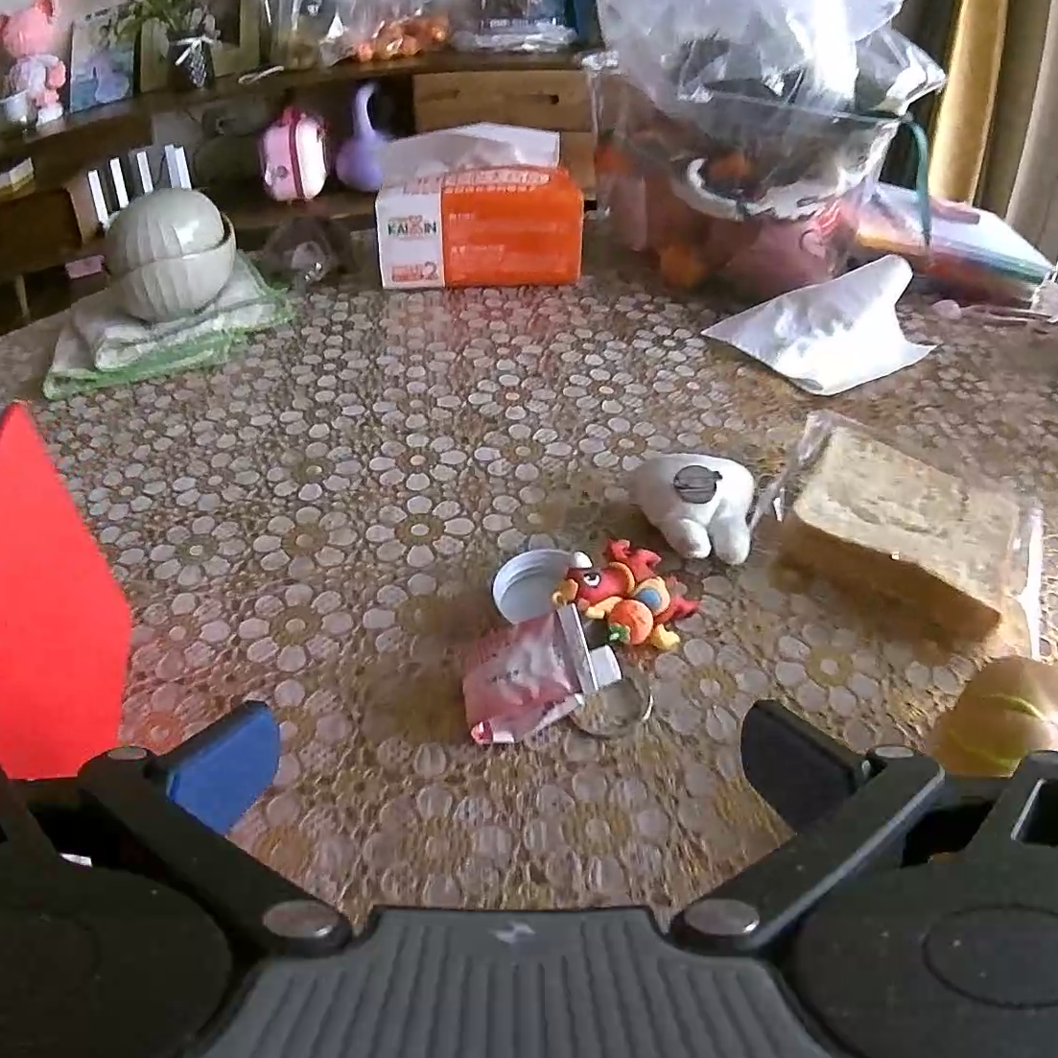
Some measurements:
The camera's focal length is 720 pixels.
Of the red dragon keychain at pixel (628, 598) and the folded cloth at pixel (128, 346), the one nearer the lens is the red dragon keychain.
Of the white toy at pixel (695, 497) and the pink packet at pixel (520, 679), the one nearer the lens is the pink packet.
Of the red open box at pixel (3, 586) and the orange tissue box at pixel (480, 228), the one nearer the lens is the red open box.
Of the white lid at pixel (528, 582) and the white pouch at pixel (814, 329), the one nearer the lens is the white lid.
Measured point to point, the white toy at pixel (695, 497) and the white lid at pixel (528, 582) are 74mm apart.
